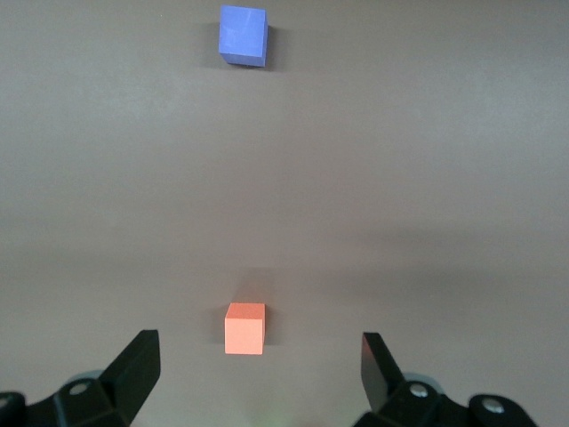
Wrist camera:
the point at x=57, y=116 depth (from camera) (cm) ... 53.3
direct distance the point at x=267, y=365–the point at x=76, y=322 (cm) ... 34.6
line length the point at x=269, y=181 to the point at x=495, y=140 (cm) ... 36.6
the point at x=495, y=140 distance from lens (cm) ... 54.3
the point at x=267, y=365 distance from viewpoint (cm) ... 62.0
